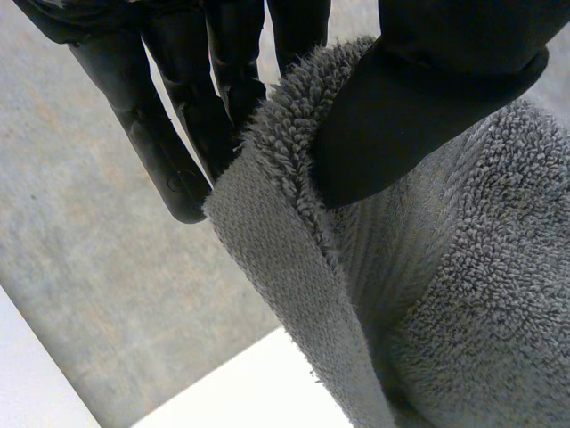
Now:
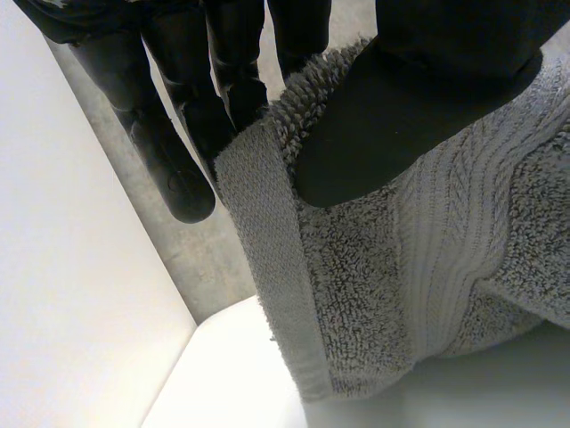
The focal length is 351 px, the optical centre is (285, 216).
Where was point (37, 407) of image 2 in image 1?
out of view
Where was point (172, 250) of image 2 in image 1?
[80, 369]
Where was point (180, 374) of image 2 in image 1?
out of view
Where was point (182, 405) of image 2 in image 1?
out of view
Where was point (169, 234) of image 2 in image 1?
[77, 353]
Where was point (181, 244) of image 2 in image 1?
[90, 362]
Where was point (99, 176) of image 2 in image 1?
out of view
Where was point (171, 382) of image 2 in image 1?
out of view
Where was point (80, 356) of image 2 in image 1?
out of view
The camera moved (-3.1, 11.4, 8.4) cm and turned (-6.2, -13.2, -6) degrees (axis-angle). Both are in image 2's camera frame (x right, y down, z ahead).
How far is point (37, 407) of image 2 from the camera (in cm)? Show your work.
Match in image 1: out of view, so can't triangulate
Estimated depth ≈ 31.8 cm
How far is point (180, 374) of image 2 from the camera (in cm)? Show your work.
Match in image 1: out of view, so can't triangulate
Estimated depth ≈ 50.5 cm
